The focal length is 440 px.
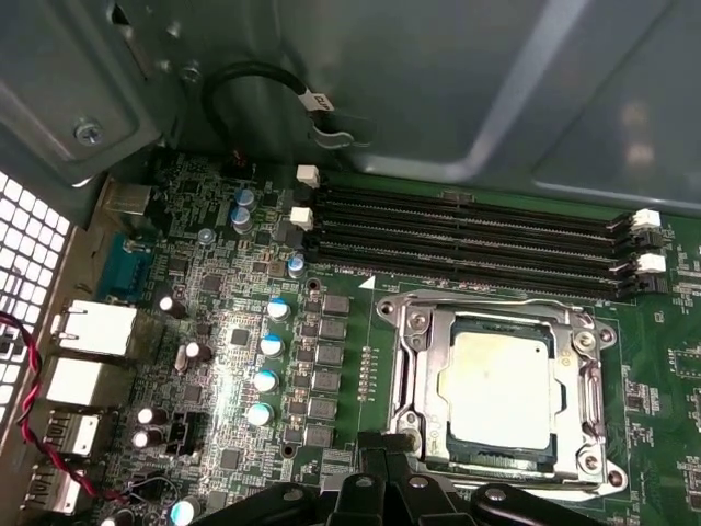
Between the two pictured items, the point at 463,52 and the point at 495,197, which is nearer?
the point at 463,52

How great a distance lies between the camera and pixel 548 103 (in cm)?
15.0

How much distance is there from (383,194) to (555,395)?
11.0cm

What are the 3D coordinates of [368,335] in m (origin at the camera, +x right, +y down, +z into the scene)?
(0.008, 0.027, 0.180)

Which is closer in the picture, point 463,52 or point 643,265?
point 463,52

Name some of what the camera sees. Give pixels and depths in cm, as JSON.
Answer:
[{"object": "thin silvery cpu cover", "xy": [422, 340], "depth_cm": 17.6}]

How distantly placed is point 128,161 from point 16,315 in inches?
3.02

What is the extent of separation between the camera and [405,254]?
191 millimetres

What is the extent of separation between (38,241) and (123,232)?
0.04 metres

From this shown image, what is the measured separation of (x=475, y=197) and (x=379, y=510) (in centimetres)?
14.9

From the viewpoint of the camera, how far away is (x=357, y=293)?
18.5cm

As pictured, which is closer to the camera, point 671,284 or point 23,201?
point 23,201

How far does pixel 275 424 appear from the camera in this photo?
6.61 inches

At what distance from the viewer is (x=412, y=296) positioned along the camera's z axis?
0.604 feet

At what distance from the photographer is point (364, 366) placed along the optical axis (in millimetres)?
176

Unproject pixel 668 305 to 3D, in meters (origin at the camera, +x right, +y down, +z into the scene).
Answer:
(0.142, 0.016, 0.190)

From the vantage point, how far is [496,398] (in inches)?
6.57

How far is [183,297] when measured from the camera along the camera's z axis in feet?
0.59
